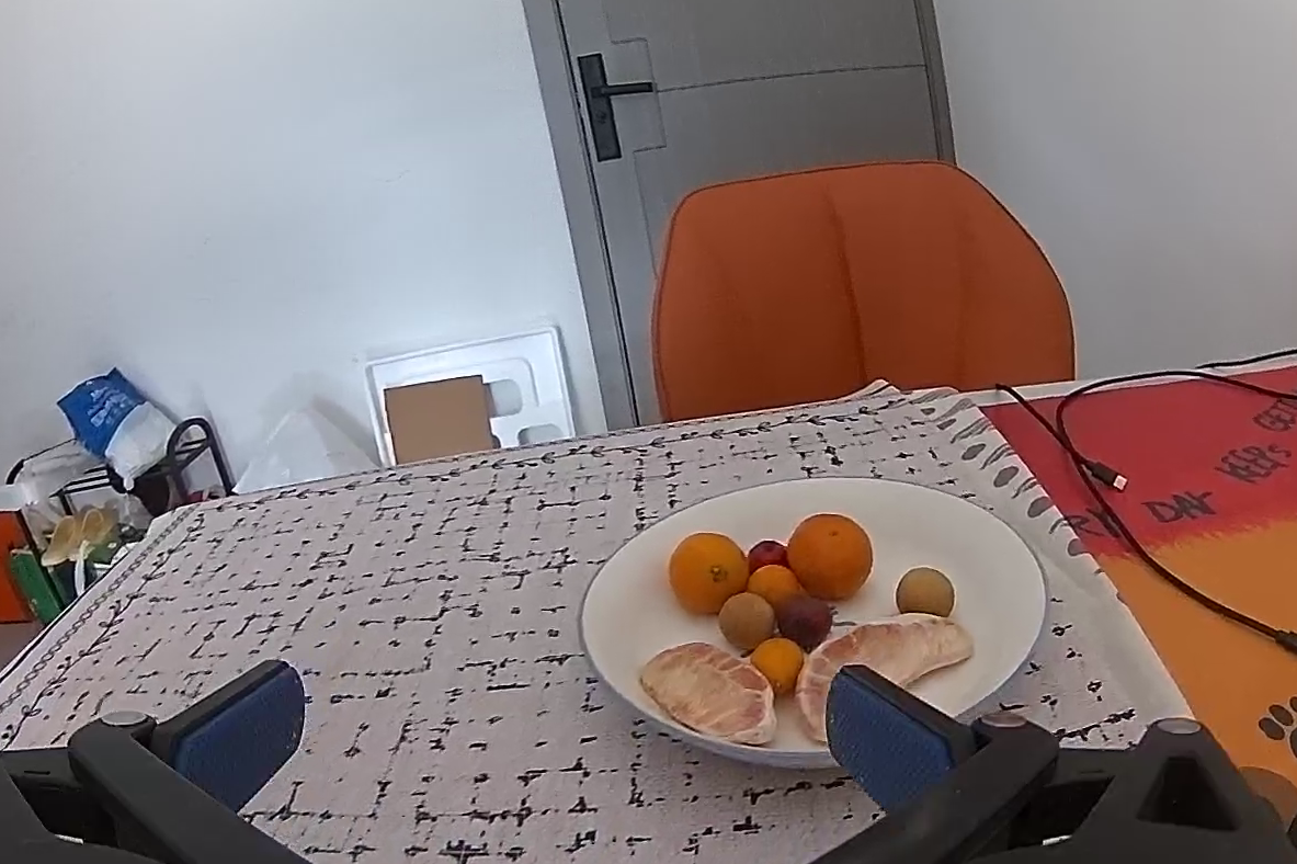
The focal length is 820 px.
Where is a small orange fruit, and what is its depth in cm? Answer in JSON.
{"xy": [710, 572], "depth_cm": 36.8}
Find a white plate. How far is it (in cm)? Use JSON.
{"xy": [632, 617], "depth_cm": 36.6}
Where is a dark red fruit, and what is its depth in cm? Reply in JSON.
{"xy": [801, 617], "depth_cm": 33.7}
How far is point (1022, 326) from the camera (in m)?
0.742
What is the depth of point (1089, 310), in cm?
111.2
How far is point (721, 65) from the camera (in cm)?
152.8
